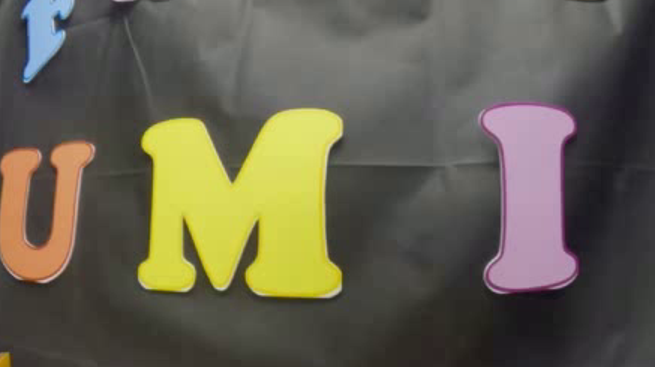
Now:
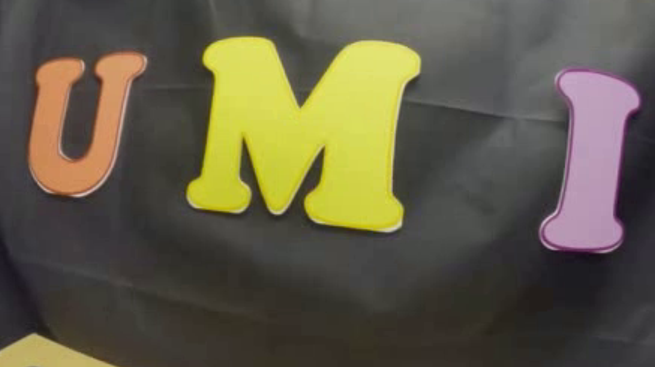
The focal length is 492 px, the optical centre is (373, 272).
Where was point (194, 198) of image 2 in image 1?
[145, 280]
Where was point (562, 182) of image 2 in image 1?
[501, 223]
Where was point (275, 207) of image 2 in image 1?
[218, 283]
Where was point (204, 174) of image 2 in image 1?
[152, 256]
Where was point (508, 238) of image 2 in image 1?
[451, 289]
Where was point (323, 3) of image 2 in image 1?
[247, 77]
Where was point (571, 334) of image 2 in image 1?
out of view
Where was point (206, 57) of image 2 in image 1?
[144, 142]
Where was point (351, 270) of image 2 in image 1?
[299, 338]
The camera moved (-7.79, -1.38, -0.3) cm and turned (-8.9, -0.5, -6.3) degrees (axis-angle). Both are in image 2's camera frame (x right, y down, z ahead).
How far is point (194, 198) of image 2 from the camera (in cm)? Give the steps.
In image 1: (145, 280)
Lens distortion: too large to triangulate
Depth by eye ≈ 79.7 cm
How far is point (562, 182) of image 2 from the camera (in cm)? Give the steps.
In image 1: (501, 223)
Lens distortion: too large to triangulate
Depth by eye ≈ 74.0 cm
